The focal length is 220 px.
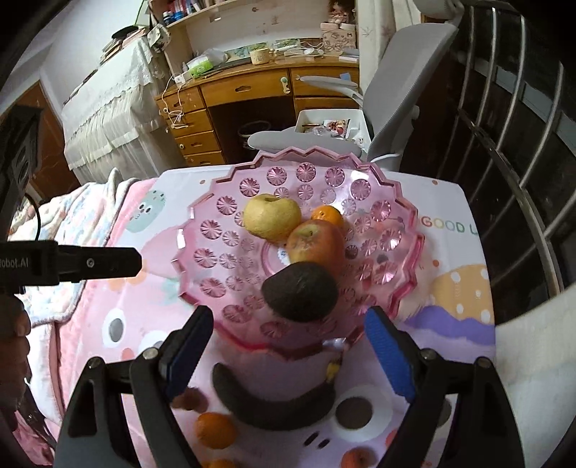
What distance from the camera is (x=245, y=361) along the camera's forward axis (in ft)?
0.726

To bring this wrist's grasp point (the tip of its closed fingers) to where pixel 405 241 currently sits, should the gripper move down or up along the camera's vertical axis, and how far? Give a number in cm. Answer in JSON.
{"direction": "up", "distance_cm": 4.3}

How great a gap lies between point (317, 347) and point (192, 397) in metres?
0.160

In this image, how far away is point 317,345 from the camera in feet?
0.527

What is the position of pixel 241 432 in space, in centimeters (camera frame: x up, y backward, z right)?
(-20.3, -17.4, -5.2)

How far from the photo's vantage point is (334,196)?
11.75 inches

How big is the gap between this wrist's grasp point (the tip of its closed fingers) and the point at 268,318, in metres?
0.086

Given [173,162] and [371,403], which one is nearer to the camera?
[371,403]

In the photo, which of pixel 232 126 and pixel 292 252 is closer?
pixel 292 252

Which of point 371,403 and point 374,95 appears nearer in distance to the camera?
point 371,403

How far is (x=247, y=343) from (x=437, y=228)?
0.299 metres

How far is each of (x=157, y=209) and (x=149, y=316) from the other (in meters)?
0.226

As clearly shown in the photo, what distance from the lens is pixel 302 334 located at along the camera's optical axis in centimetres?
17.8

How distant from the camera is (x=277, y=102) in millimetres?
1247

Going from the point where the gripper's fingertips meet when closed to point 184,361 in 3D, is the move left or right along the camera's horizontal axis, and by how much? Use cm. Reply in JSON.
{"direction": "left", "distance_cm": 4.5}

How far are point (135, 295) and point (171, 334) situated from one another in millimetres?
283

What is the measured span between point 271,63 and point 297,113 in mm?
306

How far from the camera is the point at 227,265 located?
10.31 inches

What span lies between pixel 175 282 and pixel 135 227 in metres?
0.195

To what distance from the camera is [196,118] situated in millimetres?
1046

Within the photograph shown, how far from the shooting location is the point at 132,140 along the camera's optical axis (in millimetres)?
1078

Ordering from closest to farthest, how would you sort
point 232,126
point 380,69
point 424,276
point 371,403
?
point 371,403 < point 424,276 < point 380,69 < point 232,126

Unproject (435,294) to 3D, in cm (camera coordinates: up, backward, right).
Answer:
(-5.9, -22.7, 18.3)

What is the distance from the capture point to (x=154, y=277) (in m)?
0.300

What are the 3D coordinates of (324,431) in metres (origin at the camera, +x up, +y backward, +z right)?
(-0.190, -0.167, 0.037)

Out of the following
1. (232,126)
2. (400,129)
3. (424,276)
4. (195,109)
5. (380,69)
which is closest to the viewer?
(424,276)

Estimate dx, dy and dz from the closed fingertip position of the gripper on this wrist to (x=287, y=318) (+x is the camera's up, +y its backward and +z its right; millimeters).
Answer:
(-28, -65, -3)
